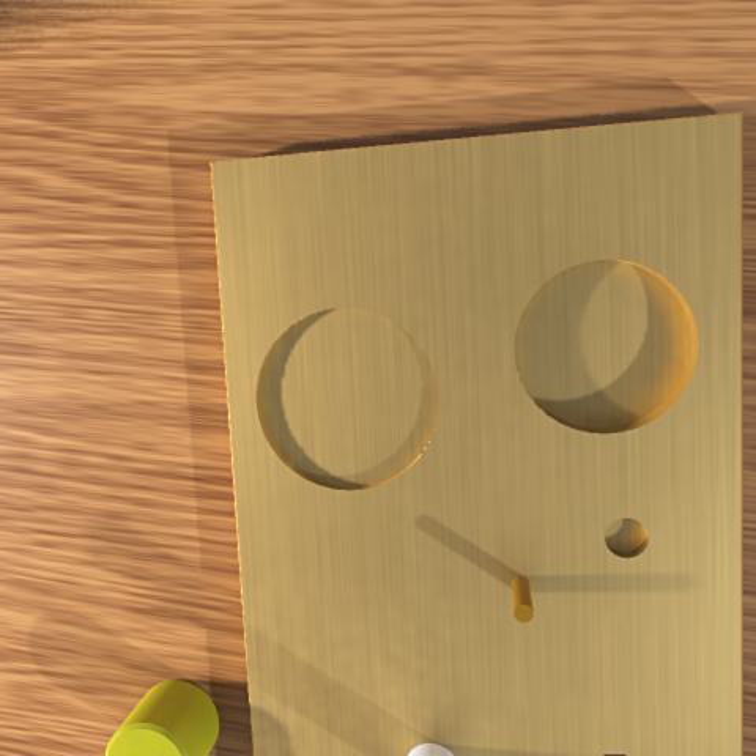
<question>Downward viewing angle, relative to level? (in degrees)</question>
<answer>80</answer>
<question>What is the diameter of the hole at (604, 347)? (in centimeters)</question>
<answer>5</answer>
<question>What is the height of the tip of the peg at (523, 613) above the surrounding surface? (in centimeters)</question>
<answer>2</answer>
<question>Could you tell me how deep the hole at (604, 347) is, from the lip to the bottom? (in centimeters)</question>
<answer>1</answer>
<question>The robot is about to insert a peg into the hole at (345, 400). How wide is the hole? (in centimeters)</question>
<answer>5</answer>
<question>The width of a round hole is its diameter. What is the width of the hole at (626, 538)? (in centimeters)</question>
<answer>1</answer>
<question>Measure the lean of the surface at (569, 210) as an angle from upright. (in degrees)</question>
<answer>90</answer>
